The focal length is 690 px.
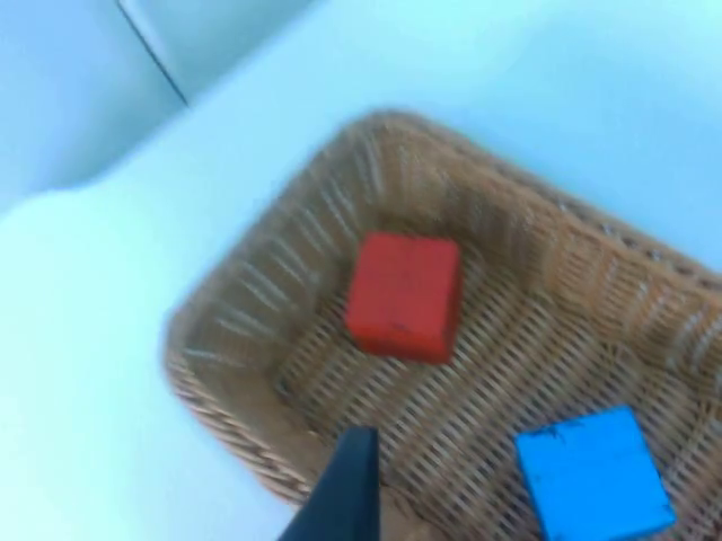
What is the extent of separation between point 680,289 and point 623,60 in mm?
192

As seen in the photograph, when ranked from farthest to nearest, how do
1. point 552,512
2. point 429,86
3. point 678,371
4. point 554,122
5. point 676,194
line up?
point 429,86
point 554,122
point 676,194
point 678,371
point 552,512

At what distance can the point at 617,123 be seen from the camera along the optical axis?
0.422 meters

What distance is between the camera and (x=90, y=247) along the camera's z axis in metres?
0.472

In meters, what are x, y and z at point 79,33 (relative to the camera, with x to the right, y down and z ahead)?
(-0.182, -0.159, 0.445)

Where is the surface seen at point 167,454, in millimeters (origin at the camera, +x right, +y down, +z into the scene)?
(-113, 99, 400)

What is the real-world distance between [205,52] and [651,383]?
0.382 metres

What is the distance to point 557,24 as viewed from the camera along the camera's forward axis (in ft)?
1.513

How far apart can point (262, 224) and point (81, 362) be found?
0.163m

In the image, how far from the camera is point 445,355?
0.357 m

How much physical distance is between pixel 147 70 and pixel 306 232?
0.206 metres

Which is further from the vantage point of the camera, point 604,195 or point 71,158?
point 71,158

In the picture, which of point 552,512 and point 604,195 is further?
point 604,195

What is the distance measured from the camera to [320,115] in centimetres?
47.4

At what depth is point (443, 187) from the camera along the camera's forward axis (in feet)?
1.250

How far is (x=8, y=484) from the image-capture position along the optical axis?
1.359 ft

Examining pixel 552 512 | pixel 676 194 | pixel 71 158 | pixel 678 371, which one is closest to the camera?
pixel 552 512

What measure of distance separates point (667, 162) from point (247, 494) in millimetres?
304

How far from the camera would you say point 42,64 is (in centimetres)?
44.3

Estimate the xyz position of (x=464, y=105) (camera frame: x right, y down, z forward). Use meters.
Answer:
(0.065, -0.116, 0.452)

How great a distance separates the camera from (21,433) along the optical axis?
0.426 m

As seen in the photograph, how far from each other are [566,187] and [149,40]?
298 millimetres

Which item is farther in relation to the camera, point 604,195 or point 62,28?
point 62,28
